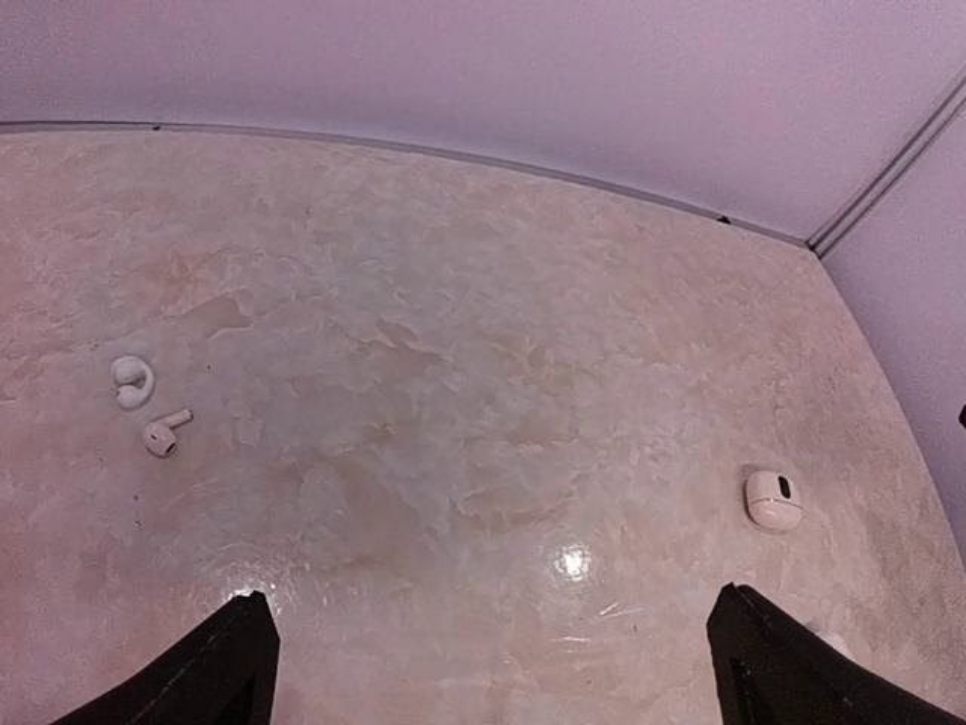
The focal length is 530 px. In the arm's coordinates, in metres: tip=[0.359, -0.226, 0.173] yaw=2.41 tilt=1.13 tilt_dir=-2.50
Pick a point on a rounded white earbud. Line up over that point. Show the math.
Rounded white earbud: pixel (159, 438)
Going straight down, the gripper lands at: (361, 670)
Offset right in the image ≈ -0.117 m
Offset up in the image ≈ 0.098 m
Image right, in the arm's axes = (cos(yaw), sin(yaw)) = (cos(2.41), sin(2.41)) = (-0.744, 0.668)
Image up, in the arm's axes = (-sin(yaw), cos(yaw)) = (-0.668, -0.744)
Move = offset right · image right + offset up · image up = -0.117 · (-0.744, 0.668) + 0.098 · (-0.668, -0.744) = (0.022, -0.151) m
New position = tip + move = (0.359, -0.226) + (0.022, -0.151) = (0.381, -0.377) m
Distance to move = √(0.022² + (-0.151)²) = 0.153 m
Already lined up (within 0.02 m)? 0.153 ≥ 0.02, so no
